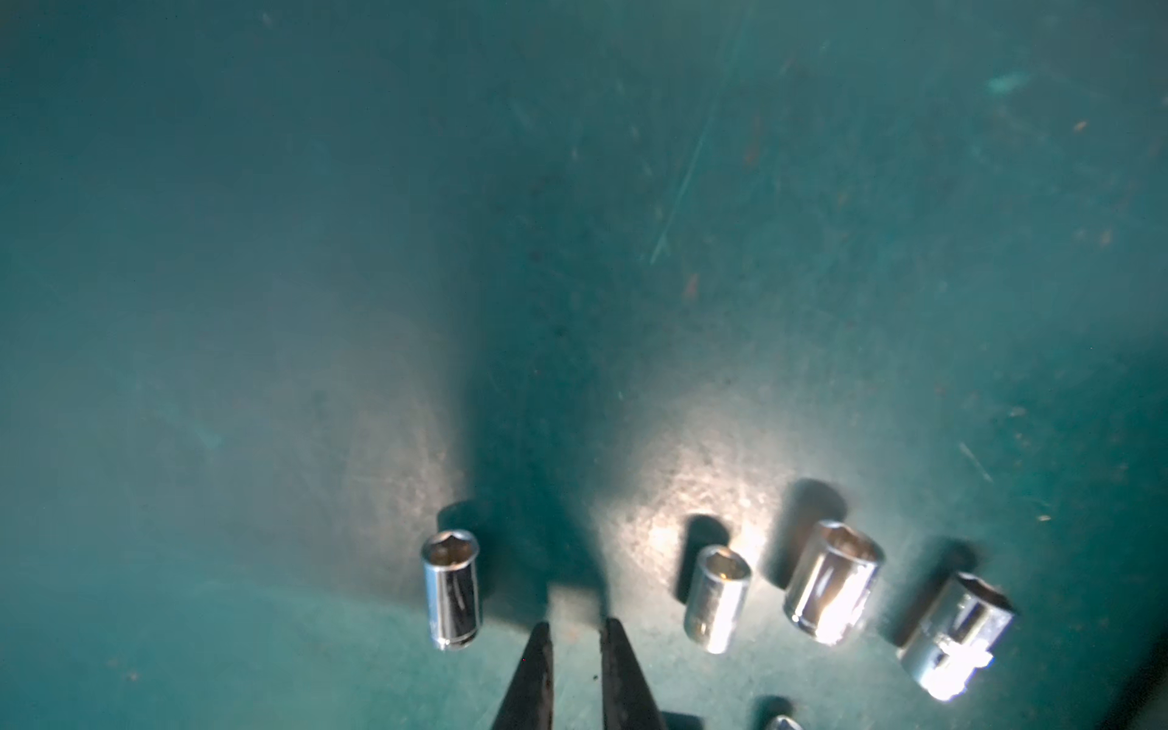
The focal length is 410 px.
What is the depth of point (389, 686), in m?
0.103
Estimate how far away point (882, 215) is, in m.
0.068
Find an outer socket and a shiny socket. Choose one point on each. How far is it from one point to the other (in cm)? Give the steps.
Outer socket: at (963, 625), depth ≈ 8.9 cm
Shiny socket: at (841, 558), depth ≈ 8.0 cm
Offset in the image plane ≈ 3.7 cm
Depth offset = 8.9 - 8.0 = 0.9 cm
Distance = √(offset in the image plane² + depth offset²) = √(3.7² + 0.9²) = 3.8 cm
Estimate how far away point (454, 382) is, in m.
0.076
